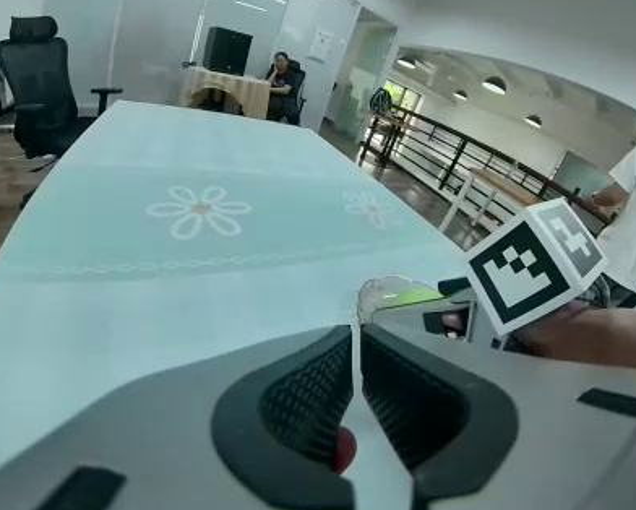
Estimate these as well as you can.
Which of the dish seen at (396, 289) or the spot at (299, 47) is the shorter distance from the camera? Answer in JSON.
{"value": "dish seen at (396, 289)"}

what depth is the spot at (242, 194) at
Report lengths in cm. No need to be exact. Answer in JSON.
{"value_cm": 46}

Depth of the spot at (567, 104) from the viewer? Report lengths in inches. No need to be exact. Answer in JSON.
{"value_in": 83}

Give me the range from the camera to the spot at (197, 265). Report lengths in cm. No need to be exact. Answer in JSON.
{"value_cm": 30}

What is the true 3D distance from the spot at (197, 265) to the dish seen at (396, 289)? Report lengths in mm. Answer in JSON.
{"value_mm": 270}

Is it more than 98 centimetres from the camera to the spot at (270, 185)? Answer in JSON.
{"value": false}

